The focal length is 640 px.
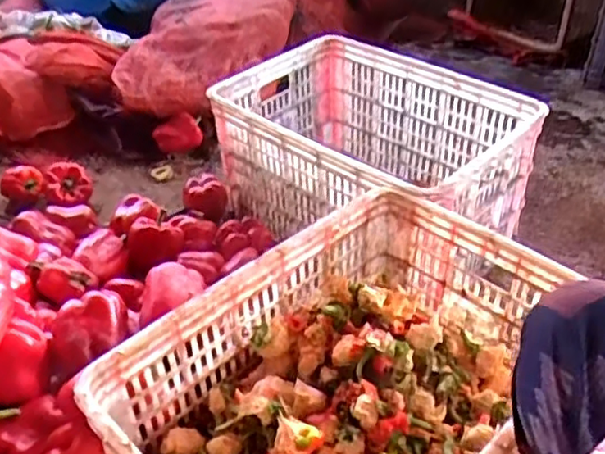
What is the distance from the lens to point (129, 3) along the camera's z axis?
1862 mm

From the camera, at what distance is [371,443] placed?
72.5 cm

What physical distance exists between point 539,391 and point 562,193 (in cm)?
97.1

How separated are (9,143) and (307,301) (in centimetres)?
106.7

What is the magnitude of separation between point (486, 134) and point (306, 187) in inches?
14.49

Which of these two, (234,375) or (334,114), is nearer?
(234,375)

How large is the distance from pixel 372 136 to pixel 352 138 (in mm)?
57

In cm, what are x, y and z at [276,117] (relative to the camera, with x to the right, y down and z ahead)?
(-5.4, -23.1, 134.9)

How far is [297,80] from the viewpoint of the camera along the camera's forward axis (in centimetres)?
134.3

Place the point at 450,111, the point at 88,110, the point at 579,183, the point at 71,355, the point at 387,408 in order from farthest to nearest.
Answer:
the point at 88,110
the point at 579,183
the point at 450,111
the point at 71,355
the point at 387,408

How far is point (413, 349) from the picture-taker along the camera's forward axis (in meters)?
0.812

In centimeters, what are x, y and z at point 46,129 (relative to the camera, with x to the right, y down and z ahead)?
(-63.3, -24.0, 158.2)

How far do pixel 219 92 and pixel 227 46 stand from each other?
1.572 ft

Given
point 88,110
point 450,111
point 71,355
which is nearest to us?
point 71,355

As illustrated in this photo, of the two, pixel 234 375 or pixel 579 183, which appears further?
pixel 579 183

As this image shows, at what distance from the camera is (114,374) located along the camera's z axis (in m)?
0.681

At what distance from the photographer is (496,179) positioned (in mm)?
1045

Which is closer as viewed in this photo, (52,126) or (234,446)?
(234,446)

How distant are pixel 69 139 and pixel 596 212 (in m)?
1.228

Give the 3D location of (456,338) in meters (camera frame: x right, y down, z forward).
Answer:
(0.221, 0.161, 0.921)

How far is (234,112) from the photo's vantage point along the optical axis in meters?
1.118

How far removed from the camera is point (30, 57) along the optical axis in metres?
1.534

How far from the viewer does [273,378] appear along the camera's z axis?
0.784m
